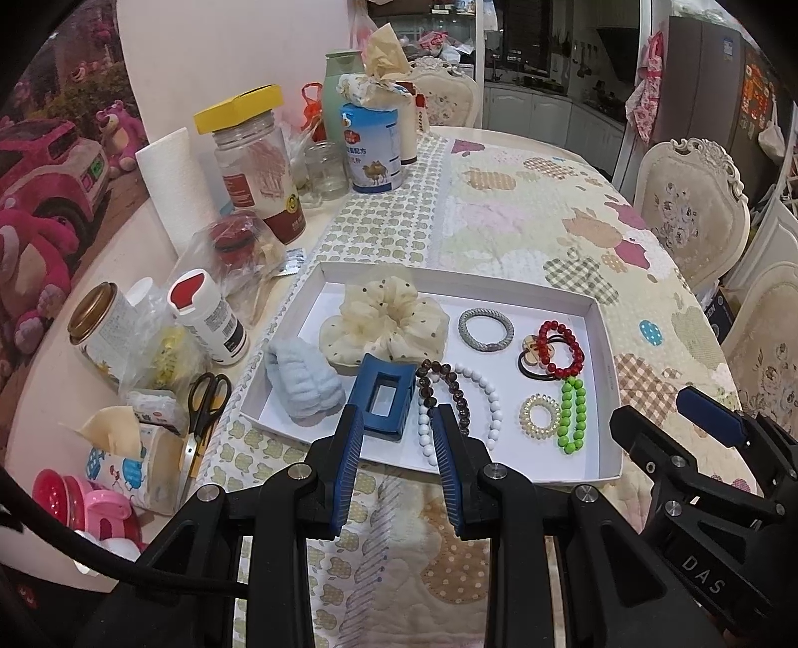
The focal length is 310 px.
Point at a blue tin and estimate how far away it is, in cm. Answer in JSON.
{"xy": [372, 150], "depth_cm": 46.2}
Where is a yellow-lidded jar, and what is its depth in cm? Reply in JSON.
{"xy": [250, 165], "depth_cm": 33.7}
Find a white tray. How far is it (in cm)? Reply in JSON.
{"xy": [449, 284], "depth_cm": 34.6}
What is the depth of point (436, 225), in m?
0.452
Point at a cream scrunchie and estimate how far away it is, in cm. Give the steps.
Location: (384, 324)
Endpoints: (327, 318), (444, 311)
Apparent span = sqrt((444 - 327)^2 + (318 - 311)^2) = 117 px
Real span: about 12.0 cm
Depth = focal length * real span / apparent span = 310 * 12.0 / 117 = 31.8 cm
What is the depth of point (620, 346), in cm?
29.8
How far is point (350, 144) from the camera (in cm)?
46.3
